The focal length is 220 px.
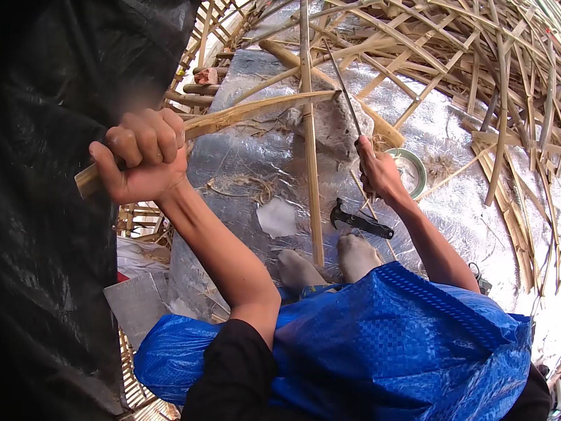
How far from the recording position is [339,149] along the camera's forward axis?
0.435 meters

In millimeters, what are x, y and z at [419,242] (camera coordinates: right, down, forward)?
(231, 55, 305)

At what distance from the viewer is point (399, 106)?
45.9 cm

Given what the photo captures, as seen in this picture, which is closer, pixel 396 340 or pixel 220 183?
pixel 396 340

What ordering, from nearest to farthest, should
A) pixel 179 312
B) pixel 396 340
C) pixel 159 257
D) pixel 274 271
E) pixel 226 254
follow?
pixel 396 340 < pixel 226 254 < pixel 274 271 < pixel 179 312 < pixel 159 257

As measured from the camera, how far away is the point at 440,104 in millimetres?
418

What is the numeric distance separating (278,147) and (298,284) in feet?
1.190

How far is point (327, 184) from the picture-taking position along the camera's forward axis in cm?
51.9

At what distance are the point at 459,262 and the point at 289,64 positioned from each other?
2.190 ft

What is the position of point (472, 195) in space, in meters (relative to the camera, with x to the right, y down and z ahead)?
(0.493, -0.037, 0.392)

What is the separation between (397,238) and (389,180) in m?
0.200

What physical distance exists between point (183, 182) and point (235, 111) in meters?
0.106

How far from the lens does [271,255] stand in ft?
1.868

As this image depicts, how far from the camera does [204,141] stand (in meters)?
0.648

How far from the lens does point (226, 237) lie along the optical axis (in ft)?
0.944

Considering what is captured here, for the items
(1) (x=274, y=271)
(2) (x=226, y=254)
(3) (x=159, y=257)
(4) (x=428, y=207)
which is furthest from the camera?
(3) (x=159, y=257)

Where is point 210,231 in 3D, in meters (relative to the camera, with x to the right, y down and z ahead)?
(-0.090, 0.027, 0.266)

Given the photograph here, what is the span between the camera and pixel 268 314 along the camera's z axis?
0.314m

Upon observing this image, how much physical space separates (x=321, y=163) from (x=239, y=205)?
9.76 inches

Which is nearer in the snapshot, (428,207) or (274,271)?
(428,207)

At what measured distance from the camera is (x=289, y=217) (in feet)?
1.808

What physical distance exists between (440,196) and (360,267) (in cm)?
27.3
